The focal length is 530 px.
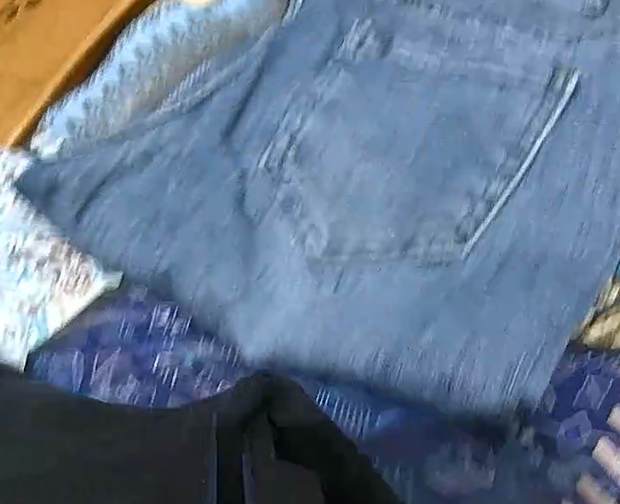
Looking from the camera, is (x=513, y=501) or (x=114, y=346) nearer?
(x=513, y=501)

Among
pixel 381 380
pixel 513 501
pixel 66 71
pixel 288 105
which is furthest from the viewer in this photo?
pixel 66 71

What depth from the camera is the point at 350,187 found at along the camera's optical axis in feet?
0.684

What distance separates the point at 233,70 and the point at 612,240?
0.198 metres

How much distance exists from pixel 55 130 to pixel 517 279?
0.792 feet

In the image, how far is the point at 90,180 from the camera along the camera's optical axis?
21.6cm

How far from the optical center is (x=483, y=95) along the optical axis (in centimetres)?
21.0

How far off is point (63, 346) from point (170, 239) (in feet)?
0.204

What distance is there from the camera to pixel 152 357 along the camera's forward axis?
18.6 cm

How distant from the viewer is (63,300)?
20.5cm

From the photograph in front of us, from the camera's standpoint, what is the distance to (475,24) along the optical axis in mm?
237

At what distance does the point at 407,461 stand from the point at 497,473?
0.023 metres

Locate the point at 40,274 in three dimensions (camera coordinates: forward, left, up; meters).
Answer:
(0.211, 0.118, -0.009)

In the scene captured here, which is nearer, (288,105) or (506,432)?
(506,432)

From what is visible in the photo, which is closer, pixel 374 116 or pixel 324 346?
pixel 324 346

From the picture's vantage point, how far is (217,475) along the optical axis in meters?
0.096

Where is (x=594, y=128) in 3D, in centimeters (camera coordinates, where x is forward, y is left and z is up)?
(17.9, -11.1, 4.9)

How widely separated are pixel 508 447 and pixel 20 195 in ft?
0.728

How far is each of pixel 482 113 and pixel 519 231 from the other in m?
0.064

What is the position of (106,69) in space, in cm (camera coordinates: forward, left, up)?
(27.3, 11.2, 10.7)

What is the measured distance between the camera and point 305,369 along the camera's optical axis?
0.528 ft

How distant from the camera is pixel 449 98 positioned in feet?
0.709

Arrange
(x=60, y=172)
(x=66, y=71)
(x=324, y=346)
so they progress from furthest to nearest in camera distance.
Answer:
(x=66, y=71), (x=60, y=172), (x=324, y=346)
